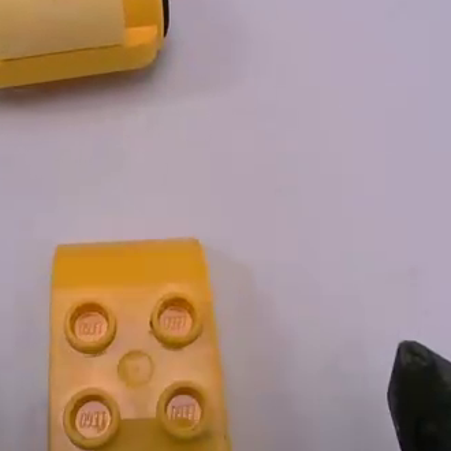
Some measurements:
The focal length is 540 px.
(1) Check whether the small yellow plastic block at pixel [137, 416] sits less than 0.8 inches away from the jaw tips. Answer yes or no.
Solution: yes
